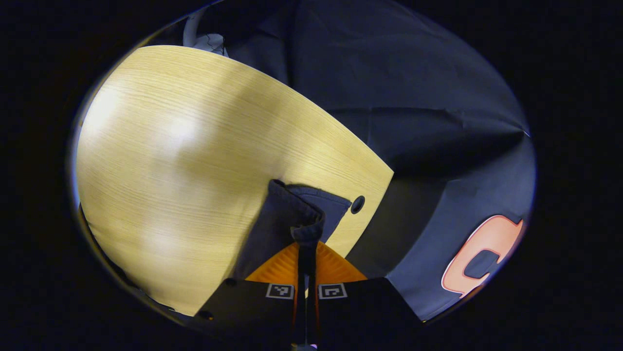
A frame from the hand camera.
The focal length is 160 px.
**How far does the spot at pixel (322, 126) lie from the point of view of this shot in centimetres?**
The camera is 24.2 centimeters from the spot at pixel (322, 126).

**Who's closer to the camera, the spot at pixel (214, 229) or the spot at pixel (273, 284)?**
The closer one is the spot at pixel (273, 284).

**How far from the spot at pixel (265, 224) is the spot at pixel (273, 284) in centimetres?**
It's about 17.0 centimeters.

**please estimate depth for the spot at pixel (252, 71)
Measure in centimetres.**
Estimated at 14.6 centimeters.

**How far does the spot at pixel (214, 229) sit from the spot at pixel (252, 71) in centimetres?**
The distance is about 26.4 centimeters.

